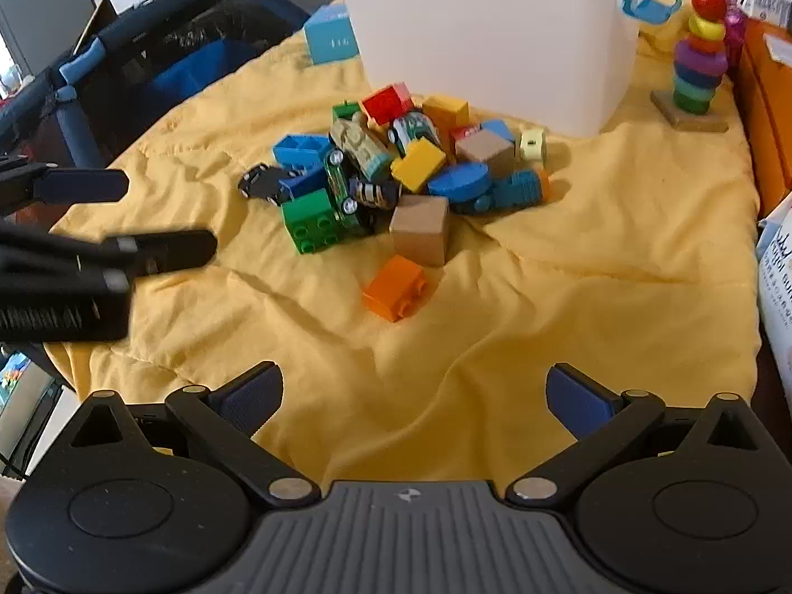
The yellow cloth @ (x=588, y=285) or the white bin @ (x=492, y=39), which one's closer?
the yellow cloth

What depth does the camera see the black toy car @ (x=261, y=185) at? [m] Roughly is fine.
0.31 meters

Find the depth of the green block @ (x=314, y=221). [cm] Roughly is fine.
25 centimeters

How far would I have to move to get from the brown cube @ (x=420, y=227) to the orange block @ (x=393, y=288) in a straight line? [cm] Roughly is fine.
4 centimeters

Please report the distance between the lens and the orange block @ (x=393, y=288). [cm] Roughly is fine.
22 centimeters

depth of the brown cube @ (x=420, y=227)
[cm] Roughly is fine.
23 centimeters

